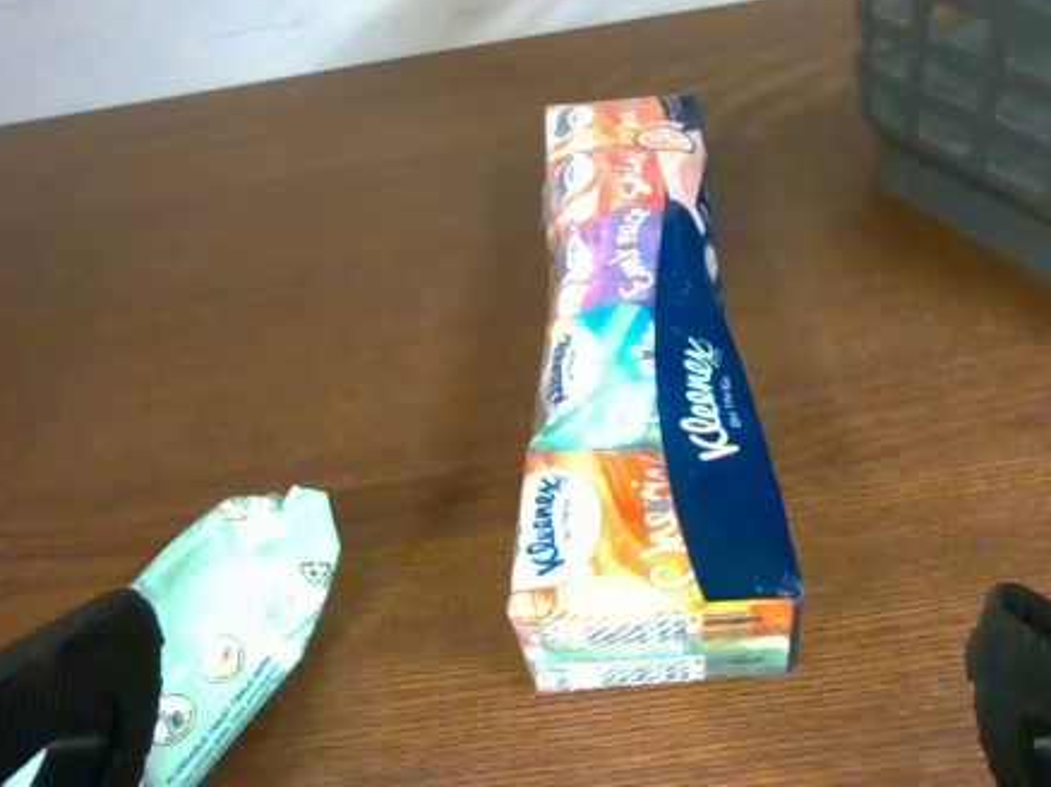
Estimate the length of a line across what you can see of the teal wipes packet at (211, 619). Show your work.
True size ≈ 5.2 cm
Edges: (146, 566), (282, 677)
Apparent size = √((282 − 146)² + (677 − 566)²) = 176 px
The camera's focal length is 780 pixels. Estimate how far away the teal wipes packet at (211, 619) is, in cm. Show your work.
Depth = focal length × true size ÷ apparent size = 780 × 5.2 ÷ 176 = 23.0 cm
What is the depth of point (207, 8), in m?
0.551
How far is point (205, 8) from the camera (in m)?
0.551
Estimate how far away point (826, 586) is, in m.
0.244
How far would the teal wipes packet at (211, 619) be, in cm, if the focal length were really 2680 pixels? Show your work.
Depth = focal length × true size ÷ apparent size = 2680 × 5.2 ÷ 176 = 79.2 cm
